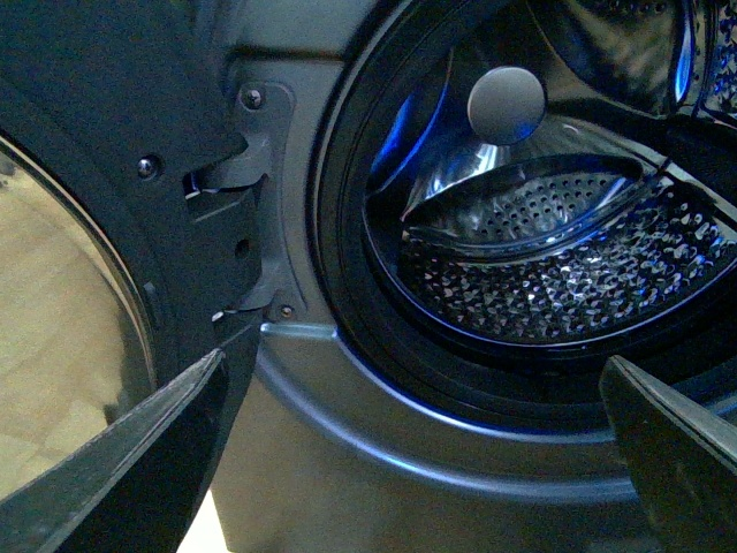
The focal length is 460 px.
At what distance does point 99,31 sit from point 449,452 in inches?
13.98

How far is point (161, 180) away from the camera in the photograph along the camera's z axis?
0.186 m

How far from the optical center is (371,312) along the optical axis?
322mm

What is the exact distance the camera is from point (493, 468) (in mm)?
387

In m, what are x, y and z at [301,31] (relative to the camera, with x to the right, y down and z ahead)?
(-0.032, -0.120, 0.219)

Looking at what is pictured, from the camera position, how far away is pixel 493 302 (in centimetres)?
68.7

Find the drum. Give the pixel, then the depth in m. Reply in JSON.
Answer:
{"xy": [553, 255], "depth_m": 0.733}

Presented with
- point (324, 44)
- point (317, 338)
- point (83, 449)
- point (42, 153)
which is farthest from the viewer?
point (317, 338)

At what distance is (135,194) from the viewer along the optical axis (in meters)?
0.176

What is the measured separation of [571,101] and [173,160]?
0.640 meters

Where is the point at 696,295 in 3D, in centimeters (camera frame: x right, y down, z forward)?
(28.5, 1.1, 39.5)

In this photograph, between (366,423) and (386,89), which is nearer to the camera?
(386,89)

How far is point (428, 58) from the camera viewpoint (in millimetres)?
229

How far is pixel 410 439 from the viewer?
1.225ft

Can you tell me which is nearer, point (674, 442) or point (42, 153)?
point (674, 442)

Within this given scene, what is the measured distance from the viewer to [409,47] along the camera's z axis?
224 mm

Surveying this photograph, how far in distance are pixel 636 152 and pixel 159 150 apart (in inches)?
28.12

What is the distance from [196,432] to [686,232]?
702mm
